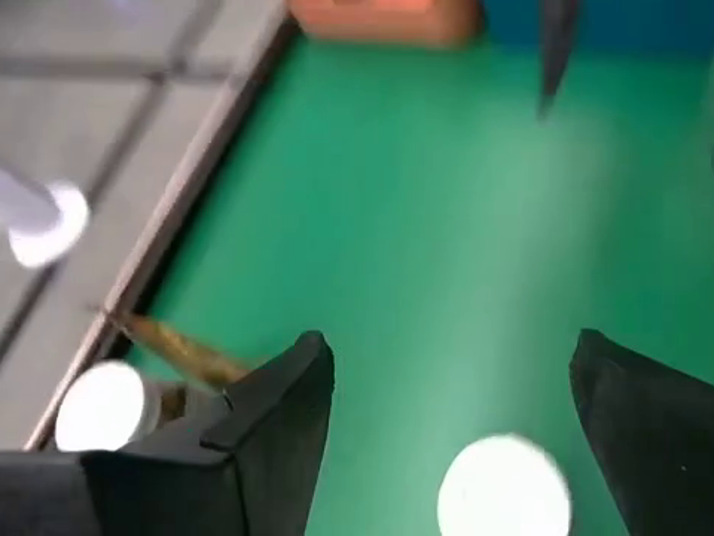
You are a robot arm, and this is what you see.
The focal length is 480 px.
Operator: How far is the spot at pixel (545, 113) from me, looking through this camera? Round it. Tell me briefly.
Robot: It's about 37 centimetres away.
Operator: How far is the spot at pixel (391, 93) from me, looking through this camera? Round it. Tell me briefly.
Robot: It's about 43 centimetres away.
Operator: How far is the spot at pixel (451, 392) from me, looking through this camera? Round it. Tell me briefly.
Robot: It's about 29 centimetres away.
